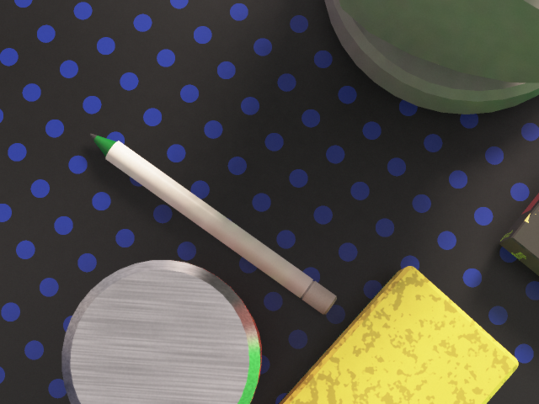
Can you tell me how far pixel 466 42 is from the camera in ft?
1.39

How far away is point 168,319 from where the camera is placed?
378mm

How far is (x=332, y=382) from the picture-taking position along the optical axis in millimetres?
446

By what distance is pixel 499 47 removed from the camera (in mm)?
416

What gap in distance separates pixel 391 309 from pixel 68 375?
0.15 m

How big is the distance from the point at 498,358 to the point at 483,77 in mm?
126

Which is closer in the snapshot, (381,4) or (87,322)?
(87,322)

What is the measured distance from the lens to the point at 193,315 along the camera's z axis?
37.8 centimetres

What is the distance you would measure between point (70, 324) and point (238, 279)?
0.408ft

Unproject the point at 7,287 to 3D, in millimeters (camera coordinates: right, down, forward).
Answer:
(-126, 41, 489)

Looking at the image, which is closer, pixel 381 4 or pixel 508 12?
pixel 508 12

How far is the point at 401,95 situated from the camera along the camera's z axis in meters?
0.49

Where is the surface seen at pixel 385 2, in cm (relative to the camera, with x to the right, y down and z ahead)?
(4.7, -8.1, 41.3)

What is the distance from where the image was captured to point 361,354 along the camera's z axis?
448 mm

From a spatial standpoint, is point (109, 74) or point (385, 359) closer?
point (385, 359)

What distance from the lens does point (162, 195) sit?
48.6 centimetres

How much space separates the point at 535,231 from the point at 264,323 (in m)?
0.13
